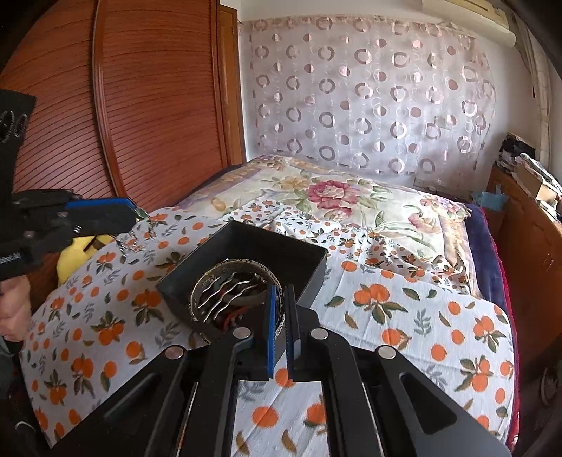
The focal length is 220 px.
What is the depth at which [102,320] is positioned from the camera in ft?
0.654

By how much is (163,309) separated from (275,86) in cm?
211.0

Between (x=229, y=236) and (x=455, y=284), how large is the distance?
2.264 ft

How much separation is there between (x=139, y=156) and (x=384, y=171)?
1845 mm

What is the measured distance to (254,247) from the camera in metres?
0.260

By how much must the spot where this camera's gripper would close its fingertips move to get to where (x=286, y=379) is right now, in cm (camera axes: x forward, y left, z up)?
(3.4, -0.5, -8.9)

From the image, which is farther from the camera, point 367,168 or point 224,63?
point 367,168

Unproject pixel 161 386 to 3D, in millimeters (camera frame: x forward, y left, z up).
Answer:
(48, 37, -46)

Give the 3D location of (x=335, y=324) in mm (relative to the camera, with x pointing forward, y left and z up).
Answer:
(206, -57, -90)

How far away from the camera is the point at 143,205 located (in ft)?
2.761

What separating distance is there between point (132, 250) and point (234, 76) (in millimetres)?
2112

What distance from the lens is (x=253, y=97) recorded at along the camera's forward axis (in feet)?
6.040

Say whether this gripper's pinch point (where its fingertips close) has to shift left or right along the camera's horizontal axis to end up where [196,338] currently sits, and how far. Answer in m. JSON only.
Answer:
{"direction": "left", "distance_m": 0.087}

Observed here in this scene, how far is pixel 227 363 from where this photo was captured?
0.063 meters

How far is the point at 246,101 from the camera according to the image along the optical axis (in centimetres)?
189.9

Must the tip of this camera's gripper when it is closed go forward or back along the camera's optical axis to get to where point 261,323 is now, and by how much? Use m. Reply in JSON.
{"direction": "back", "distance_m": 0.042}

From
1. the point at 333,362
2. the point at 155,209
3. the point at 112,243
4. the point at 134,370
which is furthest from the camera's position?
the point at 155,209

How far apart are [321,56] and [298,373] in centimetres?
208.3

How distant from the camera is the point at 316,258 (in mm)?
220

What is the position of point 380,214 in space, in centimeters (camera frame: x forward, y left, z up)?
(86.7, -44.0, 10.0)

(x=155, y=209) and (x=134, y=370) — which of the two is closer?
(x=134, y=370)

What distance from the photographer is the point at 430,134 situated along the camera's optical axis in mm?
1325

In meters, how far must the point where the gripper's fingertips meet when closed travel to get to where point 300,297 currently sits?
0.046

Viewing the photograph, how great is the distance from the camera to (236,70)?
165.7 cm

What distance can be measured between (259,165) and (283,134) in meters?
0.929

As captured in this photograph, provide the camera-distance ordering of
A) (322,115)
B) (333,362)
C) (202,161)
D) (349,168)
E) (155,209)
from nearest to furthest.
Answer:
(333,362) → (155,209) → (202,161) → (322,115) → (349,168)

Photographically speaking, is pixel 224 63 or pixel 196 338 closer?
pixel 196 338
